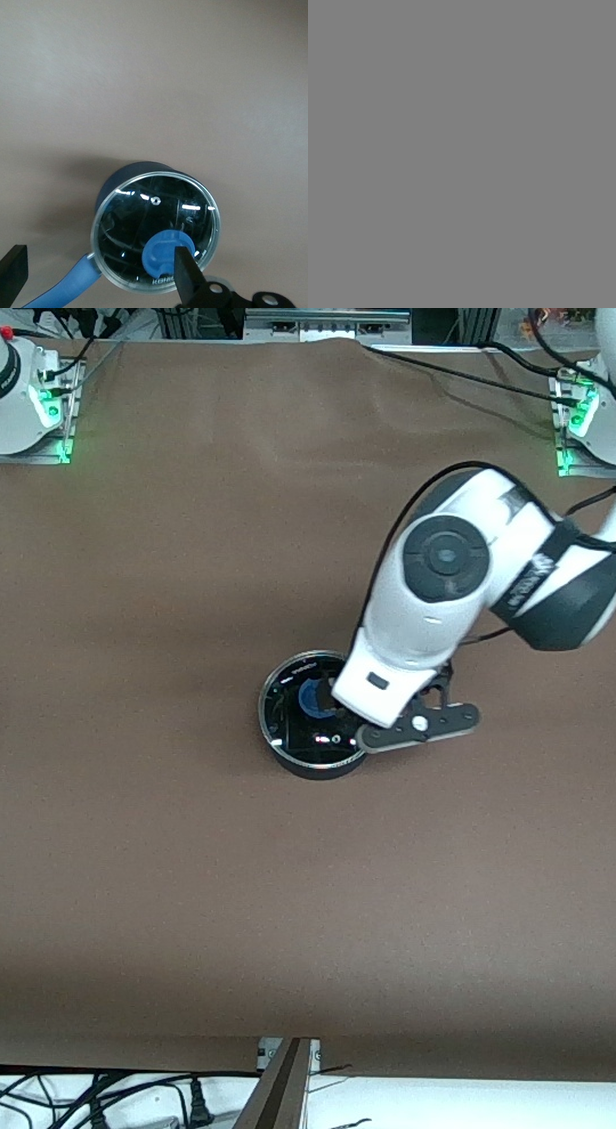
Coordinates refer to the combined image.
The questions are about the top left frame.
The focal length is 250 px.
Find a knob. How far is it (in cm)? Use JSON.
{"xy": [163, 250], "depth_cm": 27.4}
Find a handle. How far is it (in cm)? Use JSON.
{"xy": [67, 288], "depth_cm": 32.0}
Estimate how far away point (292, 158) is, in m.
0.425
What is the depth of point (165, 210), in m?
0.313
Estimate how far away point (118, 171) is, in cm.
37.9
